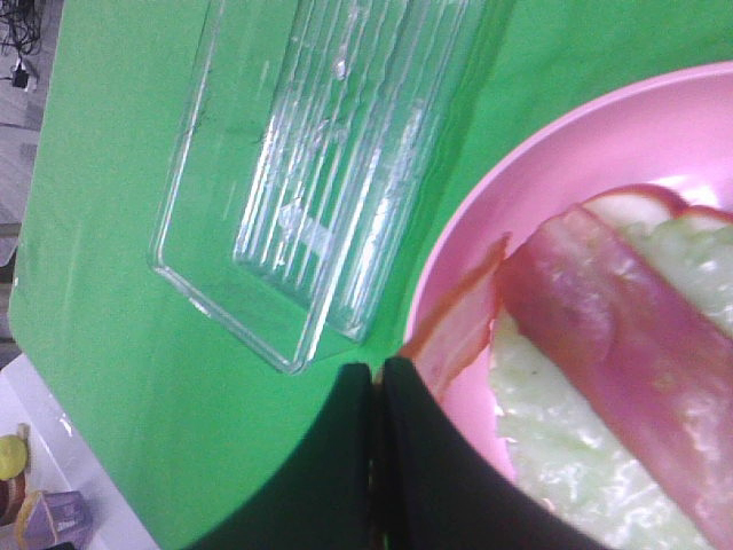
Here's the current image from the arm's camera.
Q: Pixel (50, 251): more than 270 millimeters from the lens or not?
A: yes
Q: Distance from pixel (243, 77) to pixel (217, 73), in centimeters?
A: 5 centimeters
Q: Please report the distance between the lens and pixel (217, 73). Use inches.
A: 12 inches
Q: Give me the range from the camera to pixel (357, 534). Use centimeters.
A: 6 centimeters
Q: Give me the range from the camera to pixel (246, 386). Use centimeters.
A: 34 centimeters
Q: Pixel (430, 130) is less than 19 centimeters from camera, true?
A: no
